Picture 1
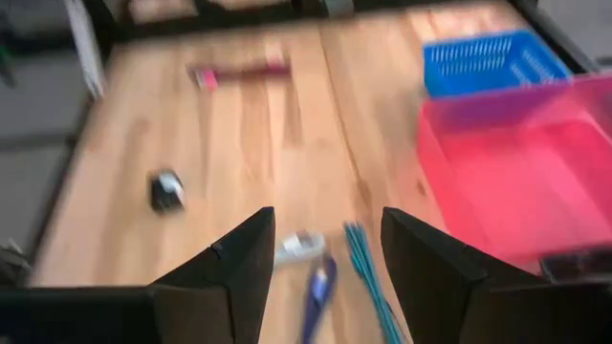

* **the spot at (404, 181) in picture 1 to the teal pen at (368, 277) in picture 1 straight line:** 12.8 cm
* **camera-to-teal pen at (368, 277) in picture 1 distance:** 30.9 cm
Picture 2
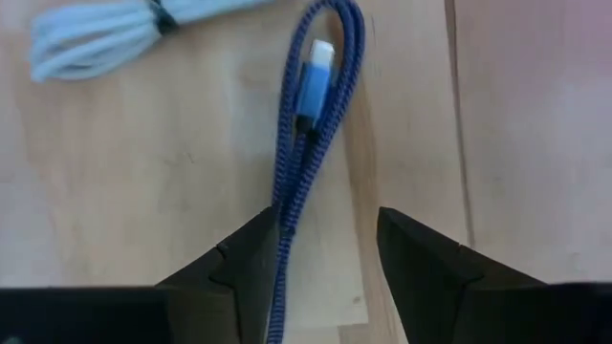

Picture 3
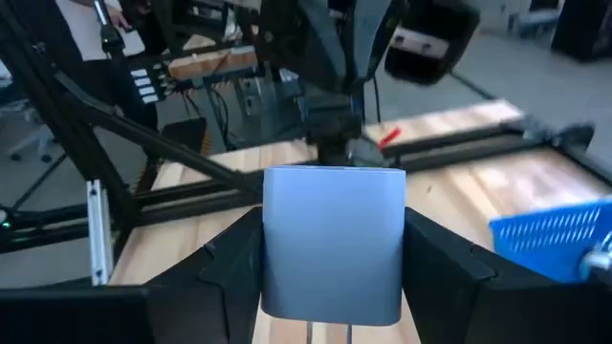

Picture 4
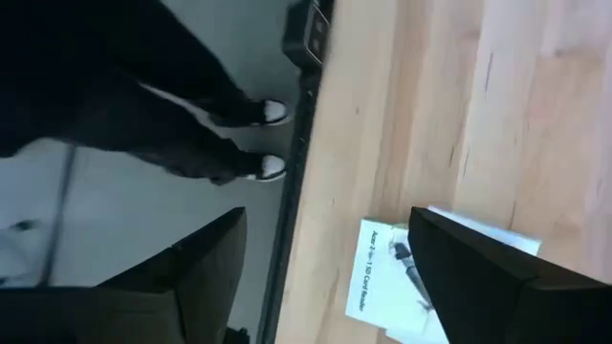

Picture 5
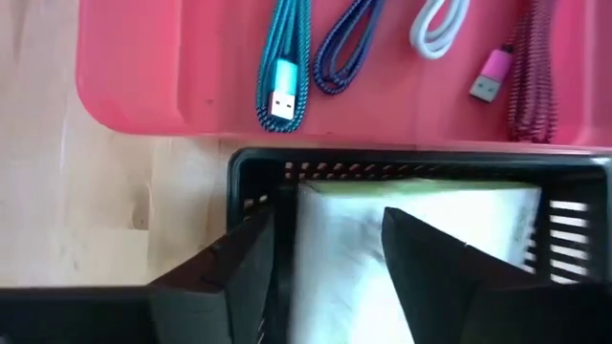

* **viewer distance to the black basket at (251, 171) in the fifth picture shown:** 11.8 cm
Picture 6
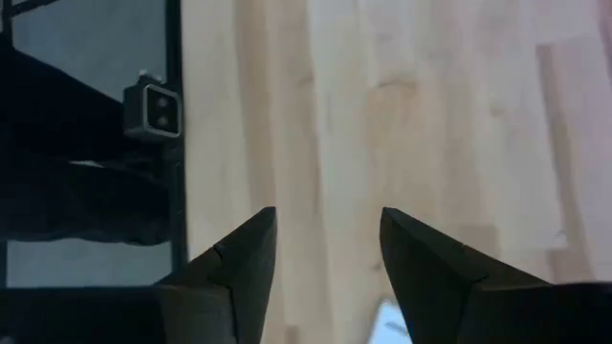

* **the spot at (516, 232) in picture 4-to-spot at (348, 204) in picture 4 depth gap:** 5.5 cm
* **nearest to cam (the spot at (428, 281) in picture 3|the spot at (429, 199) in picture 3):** The spot at (428, 281) in picture 3
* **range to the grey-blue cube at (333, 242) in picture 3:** 8.9 cm
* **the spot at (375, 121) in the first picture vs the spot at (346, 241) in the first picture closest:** The spot at (346, 241) in the first picture
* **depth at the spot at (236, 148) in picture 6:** 30.5 cm
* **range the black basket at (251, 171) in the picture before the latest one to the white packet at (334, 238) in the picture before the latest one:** 3.9 cm
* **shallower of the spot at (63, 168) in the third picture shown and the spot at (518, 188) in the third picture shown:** The spot at (518, 188) in the third picture shown
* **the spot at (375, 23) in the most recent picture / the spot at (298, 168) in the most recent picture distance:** 14.6 cm
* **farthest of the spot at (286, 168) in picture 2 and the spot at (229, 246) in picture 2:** The spot at (286, 168) in picture 2
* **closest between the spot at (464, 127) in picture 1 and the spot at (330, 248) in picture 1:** The spot at (330, 248) in picture 1
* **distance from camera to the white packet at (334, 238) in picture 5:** 10.8 cm
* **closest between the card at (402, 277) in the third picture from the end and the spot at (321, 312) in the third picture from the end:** The card at (402, 277) in the third picture from the end
